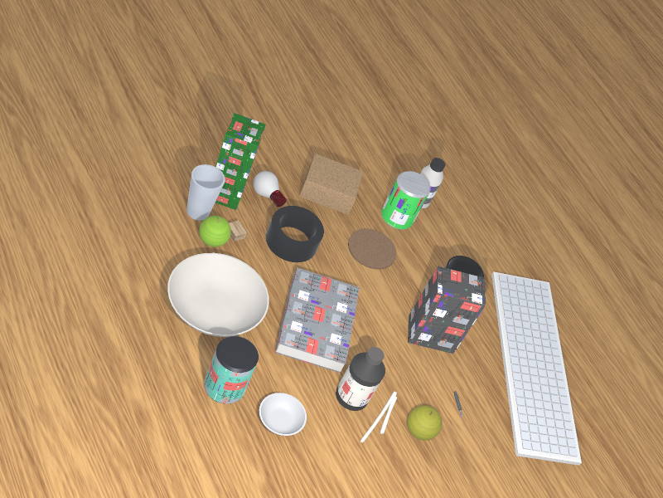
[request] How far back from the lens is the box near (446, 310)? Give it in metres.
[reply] 2.00 m.
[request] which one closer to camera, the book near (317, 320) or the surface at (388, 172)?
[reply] The book near (317, 320) sits closer.
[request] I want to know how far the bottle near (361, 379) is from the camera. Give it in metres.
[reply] The bottle near (361, 379) sits about 1.87 m away.
